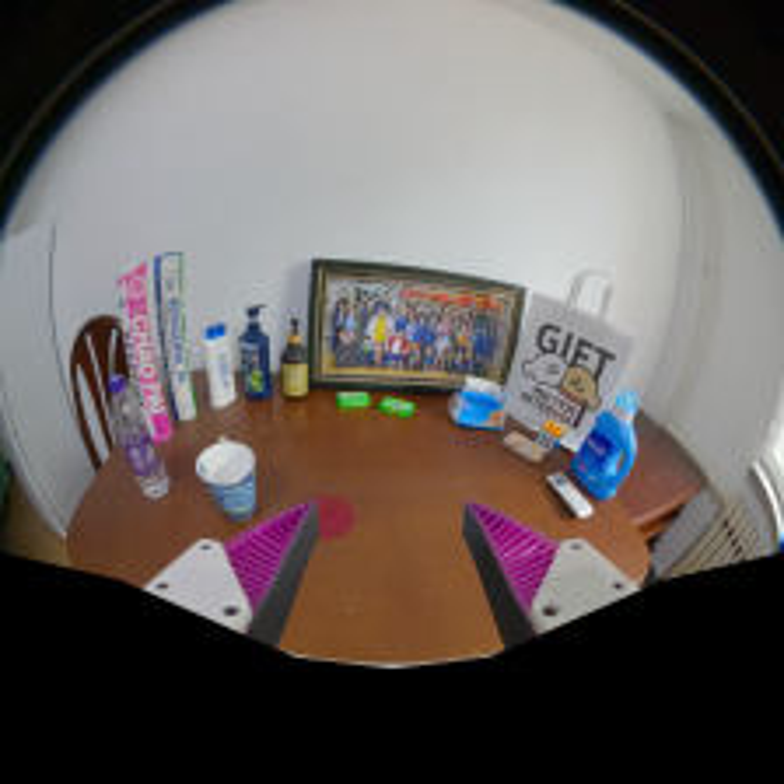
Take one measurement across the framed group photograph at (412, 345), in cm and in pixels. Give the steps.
Actual size ≈ 32.9 cm
Edges: (410, 389), (418, 270)
Size in pixels = sqrt((418 - 410)^2 + (389 - 270)^2) = 119 px
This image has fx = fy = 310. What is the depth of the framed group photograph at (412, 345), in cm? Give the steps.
Depth = focal length * actual size / size in pixels = 310 * 32.9 / 119 = 85.7 cm
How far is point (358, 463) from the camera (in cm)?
59.2
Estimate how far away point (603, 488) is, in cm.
52.8
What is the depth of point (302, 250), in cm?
73.8
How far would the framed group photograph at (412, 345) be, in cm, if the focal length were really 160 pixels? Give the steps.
Depth = focal length * actual size / size in pixels = 160 * 32.9 / 119 = 44.2 cm
